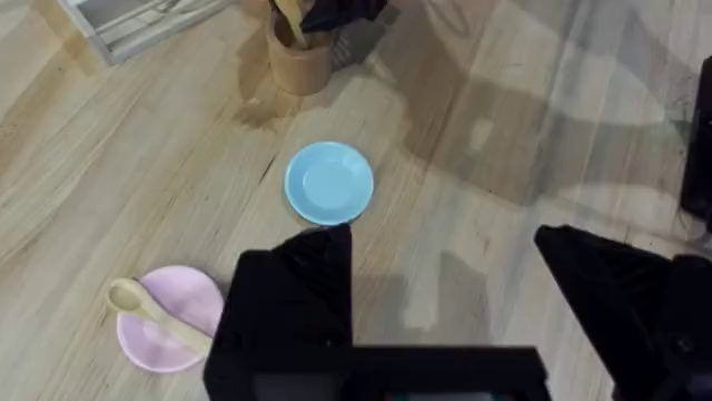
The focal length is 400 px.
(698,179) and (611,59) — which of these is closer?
(698,179)

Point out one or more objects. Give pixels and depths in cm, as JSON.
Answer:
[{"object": "pink plate", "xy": [191, 292], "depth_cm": 32.2}]

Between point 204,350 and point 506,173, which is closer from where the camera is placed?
point 204,350

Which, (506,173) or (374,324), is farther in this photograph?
(506,173)

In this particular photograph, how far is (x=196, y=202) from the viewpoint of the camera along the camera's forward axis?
1.157 feet

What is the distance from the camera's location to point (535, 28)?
0.454m

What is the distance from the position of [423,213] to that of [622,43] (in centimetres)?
32.0

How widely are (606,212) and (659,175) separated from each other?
7.7 cm

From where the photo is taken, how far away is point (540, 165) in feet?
1.318

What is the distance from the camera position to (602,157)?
41.2cm

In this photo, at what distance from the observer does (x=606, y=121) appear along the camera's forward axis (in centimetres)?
42.6

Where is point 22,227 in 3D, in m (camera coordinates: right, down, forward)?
(-0.269, 0.019, 0.330)

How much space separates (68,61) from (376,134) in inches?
11.71

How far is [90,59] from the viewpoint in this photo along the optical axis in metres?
0.383

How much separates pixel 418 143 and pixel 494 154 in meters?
0.076

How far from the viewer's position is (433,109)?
408 millimetres

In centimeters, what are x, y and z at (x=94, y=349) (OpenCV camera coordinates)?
(-19.8, 11.0, 30.9)

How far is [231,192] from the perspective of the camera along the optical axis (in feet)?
1.178
